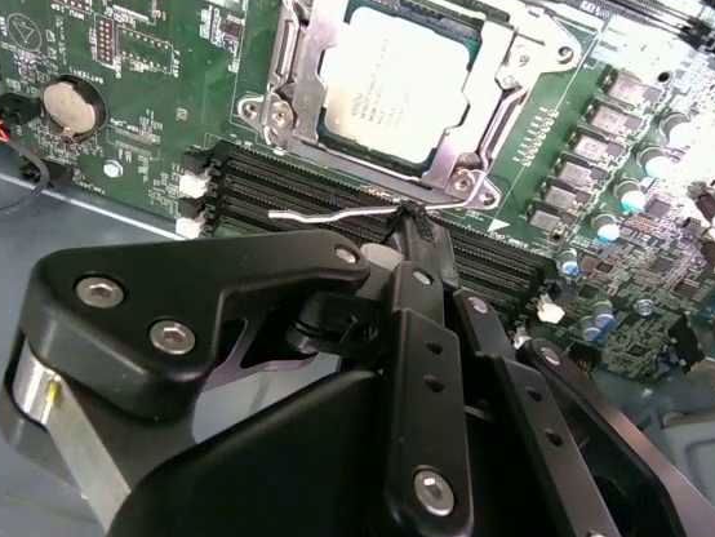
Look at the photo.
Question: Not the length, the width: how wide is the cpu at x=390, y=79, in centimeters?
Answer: Approximately 4.7 centimeters.

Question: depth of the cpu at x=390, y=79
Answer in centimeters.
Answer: About 16.7 centimeters from the camera.

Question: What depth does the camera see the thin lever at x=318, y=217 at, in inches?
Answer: 8.2 inches from the camera.

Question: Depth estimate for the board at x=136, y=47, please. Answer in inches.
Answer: The camera is 7.1 inches from the board at x=136, y=47.

